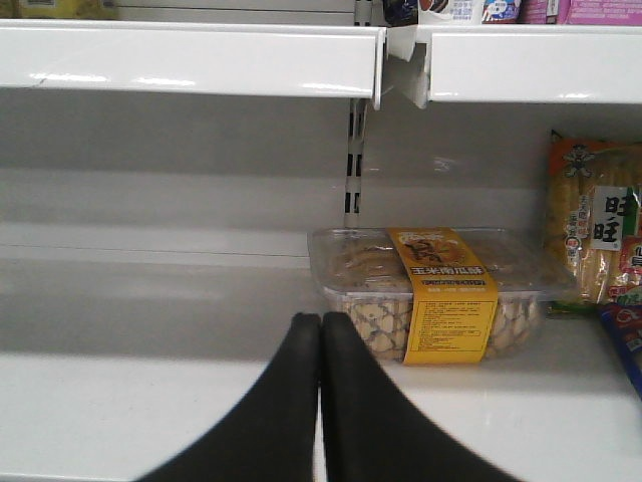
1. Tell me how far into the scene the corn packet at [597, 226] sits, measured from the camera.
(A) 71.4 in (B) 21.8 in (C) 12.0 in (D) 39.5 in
(B)
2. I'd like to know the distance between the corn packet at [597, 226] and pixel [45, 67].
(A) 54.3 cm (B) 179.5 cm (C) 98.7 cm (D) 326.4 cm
(A)
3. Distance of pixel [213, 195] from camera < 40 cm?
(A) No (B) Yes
(A)
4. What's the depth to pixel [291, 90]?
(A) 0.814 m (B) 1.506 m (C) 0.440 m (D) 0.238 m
(D)
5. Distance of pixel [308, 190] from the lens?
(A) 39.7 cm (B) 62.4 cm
(B)
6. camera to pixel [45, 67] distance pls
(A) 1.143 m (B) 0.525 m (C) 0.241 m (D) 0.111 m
(C)
